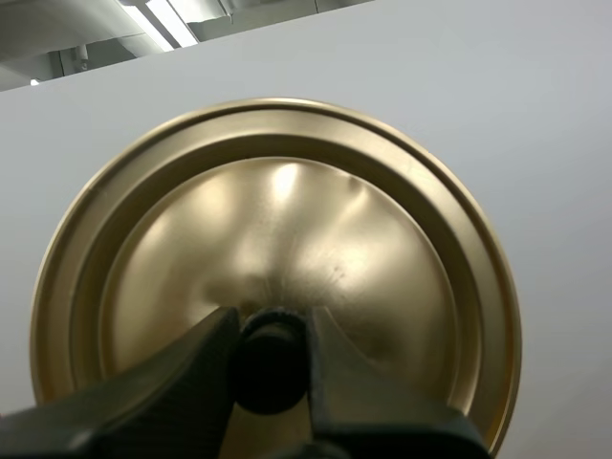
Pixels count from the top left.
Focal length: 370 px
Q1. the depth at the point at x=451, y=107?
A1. around 45.5 centimetres

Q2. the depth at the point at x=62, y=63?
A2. around 288.1 centimetres

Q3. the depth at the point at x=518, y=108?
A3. around 45.0 centimetres

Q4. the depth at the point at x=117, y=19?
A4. around 249.0 centimetres

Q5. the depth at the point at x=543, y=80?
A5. around 45.0 centimetres

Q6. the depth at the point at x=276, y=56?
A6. around 47.0 centimetres

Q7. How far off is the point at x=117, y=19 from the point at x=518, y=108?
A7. around 287.3 centimetres

